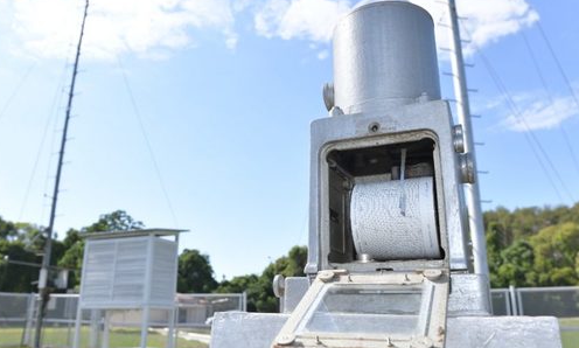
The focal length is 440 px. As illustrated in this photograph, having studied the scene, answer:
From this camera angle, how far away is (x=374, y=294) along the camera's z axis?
1.90 metres

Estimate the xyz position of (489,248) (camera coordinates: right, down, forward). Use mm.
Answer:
(17842, 6612, 39989)

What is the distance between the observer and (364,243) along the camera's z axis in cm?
253

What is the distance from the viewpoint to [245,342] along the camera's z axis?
181 centimetres

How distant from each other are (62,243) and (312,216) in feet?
157

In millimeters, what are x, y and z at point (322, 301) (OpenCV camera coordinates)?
(141, 545, 1889)

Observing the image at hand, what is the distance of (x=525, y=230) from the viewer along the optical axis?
172ft

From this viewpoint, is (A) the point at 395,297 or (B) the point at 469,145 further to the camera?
(B) the point at 469,145

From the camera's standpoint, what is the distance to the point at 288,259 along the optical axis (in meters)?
34.3

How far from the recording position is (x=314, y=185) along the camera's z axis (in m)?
2.55

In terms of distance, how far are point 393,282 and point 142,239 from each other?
687cm

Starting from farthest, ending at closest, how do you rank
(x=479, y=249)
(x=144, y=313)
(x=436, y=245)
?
(x=479, y=249) > (x=144, y=313) > (x=436, y=245)

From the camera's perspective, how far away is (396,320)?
1679 mm

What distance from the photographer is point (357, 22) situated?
288 centimetres

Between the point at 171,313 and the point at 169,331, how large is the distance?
0.31 metres

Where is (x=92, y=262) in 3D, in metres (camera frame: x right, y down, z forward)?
(-3.83, 1.72, 8.50)

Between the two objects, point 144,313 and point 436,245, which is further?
point 144,313

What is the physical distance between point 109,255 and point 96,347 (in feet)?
28.9

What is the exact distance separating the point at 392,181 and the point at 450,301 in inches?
31.4

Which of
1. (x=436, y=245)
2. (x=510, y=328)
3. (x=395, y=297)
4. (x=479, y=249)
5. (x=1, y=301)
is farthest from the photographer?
(x=1, y=301)

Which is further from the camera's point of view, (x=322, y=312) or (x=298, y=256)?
(x=298, y=256)

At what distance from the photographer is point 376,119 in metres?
2.49

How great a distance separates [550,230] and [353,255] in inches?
1835
